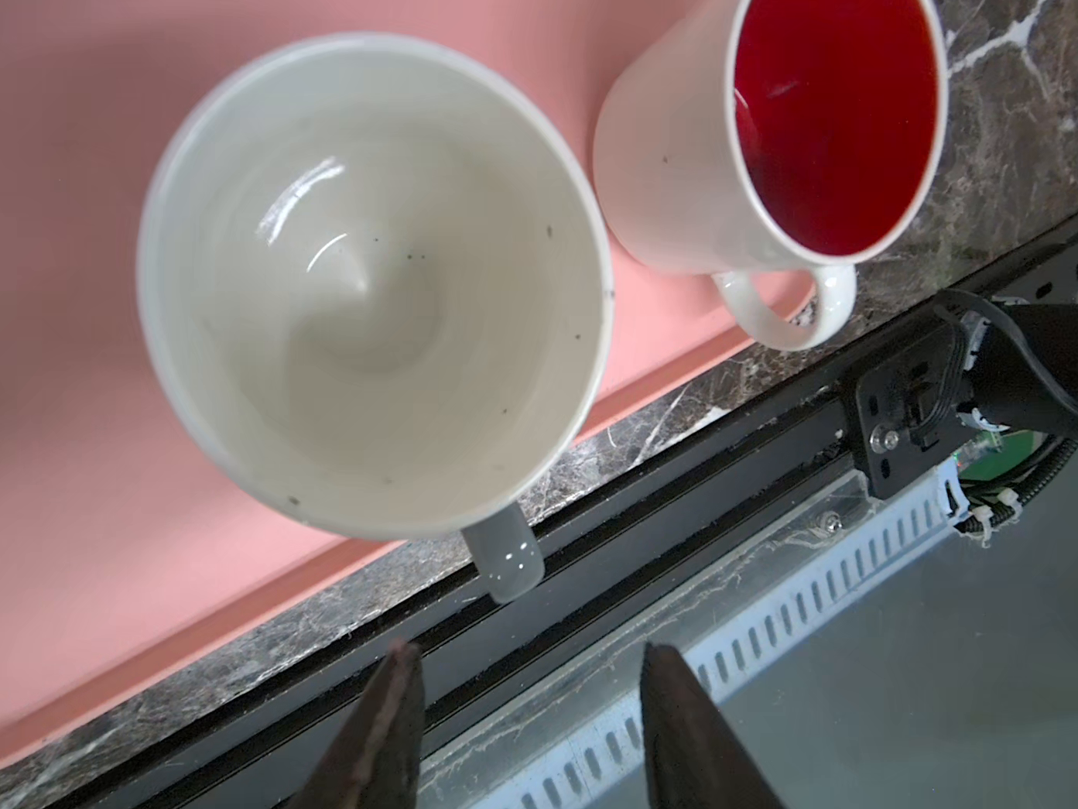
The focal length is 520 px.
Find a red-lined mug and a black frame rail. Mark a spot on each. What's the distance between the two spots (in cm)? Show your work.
Red-lined mug: pixel (771, 124), depth ≈ 20.7 cm
Black frame rail: pixel (673, 514), depth ≈ 24.5 cm
Offset in the image plane ≈ 15.6 cm
Depth offset = 24.5 − 20.7 = 3.8 cm
Total distance = √(offset in the image plane² + depth offset²) = √(15.6² + 3.8²) = 16.1 cm
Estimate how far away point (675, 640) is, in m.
0.249
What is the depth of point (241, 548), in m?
0.181
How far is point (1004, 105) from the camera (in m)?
0.291
